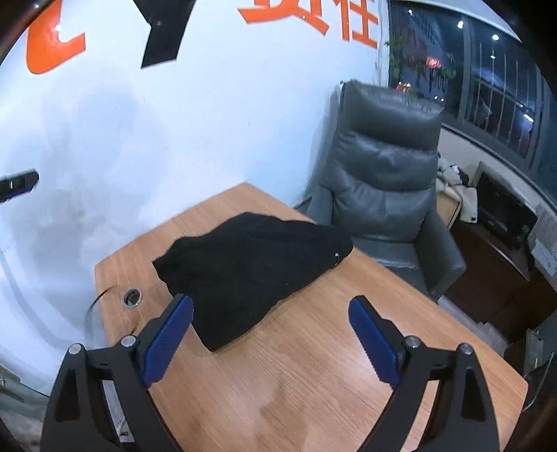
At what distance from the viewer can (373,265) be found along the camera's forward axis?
540 millimetres

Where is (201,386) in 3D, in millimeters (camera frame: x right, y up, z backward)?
(-139, -308, -347)

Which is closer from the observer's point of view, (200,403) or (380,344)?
(380,344)

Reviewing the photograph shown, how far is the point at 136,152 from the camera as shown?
0.530m

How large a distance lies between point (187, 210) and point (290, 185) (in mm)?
575

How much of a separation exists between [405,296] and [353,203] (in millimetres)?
611

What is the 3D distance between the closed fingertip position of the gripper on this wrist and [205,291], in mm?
338

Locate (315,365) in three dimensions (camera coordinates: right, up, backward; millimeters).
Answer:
(94, -262, -374)

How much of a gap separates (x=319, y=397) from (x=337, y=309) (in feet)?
0.683

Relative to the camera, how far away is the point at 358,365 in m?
0.360

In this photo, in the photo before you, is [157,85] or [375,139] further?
[375,139]

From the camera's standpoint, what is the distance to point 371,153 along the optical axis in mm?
865

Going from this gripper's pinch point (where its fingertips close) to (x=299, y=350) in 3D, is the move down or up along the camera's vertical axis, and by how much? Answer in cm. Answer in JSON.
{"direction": "down", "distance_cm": 20.0}

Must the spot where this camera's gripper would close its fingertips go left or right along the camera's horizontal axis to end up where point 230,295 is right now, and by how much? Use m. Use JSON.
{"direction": "left", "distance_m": 0.081}

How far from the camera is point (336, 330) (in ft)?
1.393

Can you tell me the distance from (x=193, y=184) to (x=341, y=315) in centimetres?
65.7

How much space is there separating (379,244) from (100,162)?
121.1 centimetres

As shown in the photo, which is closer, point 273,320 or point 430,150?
point 273,320

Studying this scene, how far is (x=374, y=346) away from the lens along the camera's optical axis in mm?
78

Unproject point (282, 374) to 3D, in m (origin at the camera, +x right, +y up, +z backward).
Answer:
(0.027, -0.275, -0.365)

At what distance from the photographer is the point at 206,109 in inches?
23.67

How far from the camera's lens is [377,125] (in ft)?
2.532

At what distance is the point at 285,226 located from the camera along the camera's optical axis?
575 millimetres

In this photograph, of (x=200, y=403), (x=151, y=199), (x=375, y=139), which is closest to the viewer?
(x=200, y=403)

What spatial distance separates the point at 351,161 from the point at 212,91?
2.250 feet

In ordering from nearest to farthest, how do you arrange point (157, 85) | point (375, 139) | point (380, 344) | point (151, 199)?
point (380, 344) → point (157, 85) → point (151, 199) → point (375, 139)

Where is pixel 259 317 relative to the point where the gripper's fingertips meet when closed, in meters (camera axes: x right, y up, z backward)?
(-0.023, -0.138, -0.314)
